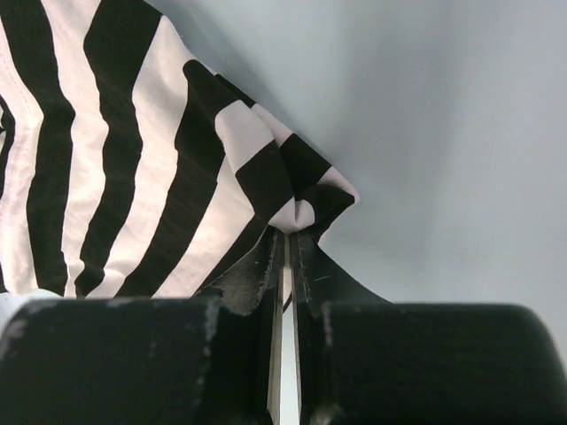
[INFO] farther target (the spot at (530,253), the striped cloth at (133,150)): striped cloth at (133,150)
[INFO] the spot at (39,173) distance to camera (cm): 24.1
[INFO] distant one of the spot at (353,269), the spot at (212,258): spot at (212,258)
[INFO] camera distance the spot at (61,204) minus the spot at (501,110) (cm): 12.3
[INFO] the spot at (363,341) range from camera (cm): 3.4
